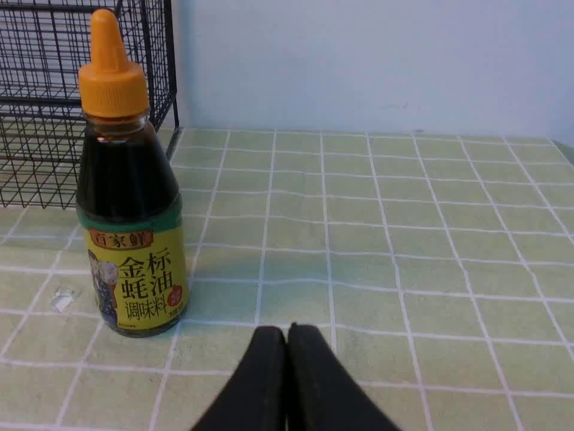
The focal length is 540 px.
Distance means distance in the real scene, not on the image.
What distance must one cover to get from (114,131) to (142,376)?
0.133m

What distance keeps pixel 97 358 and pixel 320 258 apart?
0.537ft

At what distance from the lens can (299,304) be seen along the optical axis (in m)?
0.346

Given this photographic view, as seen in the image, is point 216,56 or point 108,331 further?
point 216,56

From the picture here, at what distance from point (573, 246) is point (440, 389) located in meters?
0.192

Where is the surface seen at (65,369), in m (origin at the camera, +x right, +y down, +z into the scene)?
(-0.122, 0.084, 0.294)

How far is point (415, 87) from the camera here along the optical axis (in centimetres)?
54.9

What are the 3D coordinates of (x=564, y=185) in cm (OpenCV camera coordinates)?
(24.9, -2.7, 49.8)

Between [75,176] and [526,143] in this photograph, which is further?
[526,143]

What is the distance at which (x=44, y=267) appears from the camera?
0.363 meters

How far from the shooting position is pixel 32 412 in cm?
27.1

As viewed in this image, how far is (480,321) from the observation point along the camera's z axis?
1.126ft

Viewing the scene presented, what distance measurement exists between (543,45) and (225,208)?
1.127 feet

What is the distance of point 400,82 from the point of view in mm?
546

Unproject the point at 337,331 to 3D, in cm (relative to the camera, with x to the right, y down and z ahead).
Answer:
(3.1, 7.0, 32.8)

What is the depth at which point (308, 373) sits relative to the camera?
3.62 inches

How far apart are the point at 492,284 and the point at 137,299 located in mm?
237

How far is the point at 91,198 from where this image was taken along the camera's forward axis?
268 millimetres

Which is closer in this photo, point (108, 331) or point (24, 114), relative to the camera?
point (108, 331)

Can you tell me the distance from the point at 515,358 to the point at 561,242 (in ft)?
0.463

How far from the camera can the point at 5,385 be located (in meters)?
0.283

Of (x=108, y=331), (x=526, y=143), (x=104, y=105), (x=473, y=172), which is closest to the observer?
(x=104, y=105)

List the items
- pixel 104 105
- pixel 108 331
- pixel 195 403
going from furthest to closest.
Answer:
pixel 108 331 > pixel 195 403 > pixel 104 105
